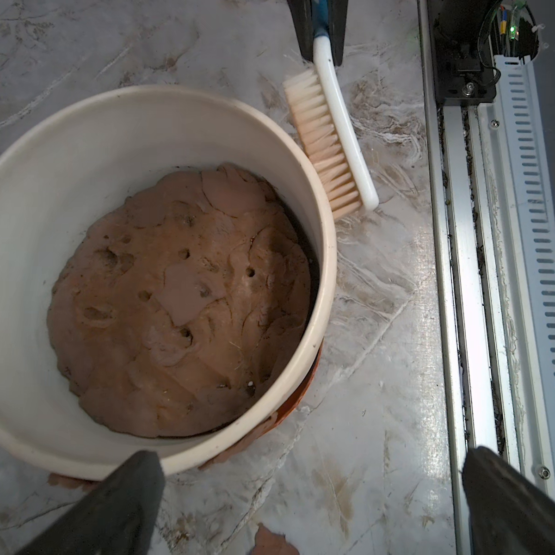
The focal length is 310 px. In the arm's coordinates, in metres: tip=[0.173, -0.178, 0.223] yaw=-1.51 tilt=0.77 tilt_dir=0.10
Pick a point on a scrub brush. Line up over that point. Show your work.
Scrub brush: pixel (317, 108)
Spot straight below the gripper: (323, 415)
Error right in the image ≈ 0.002 m
Error up in the image ≈ 0.168 m
Image right, in the arm's axes = (cos(yaw), sin(yaw)) = (cos(-1.51), sin(-1.51)) = (0.061, -0.998)
Image up, in the arm's axes = (-sin(yaw), cos(yaw)) = (0.998, 0.061)
Move = error right × image right + error up × image up = 0.002 × (0.061, -0.998) + 0.168 × (0.998, 0.061) = (0.168, 0.008) m
New position = tip + move = (0.173, -0.178) + (0.168, 0.008) = (0.341, -0.170) m
Length of the move = √(0.168² + 0.008²) = 0.168 m
Lined up to begin with (within 0.02 m)? 0.168 ≥ 0.02, so no
